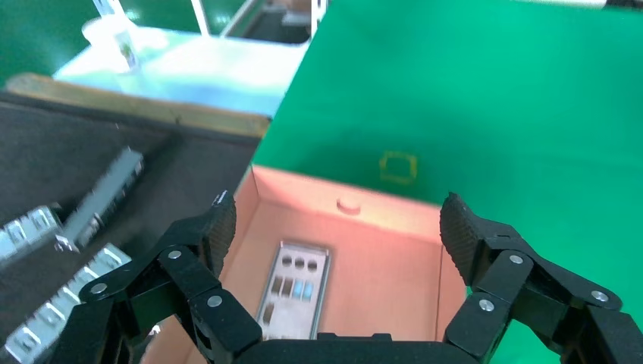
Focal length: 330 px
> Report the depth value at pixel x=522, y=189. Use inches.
13.8 in
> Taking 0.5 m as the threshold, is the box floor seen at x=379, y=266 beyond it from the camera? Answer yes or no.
No
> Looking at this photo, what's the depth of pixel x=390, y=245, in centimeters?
32.1 cm
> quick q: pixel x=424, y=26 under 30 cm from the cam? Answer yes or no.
No
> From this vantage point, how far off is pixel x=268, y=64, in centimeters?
61.9 cm
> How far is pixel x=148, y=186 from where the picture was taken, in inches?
14.4 in
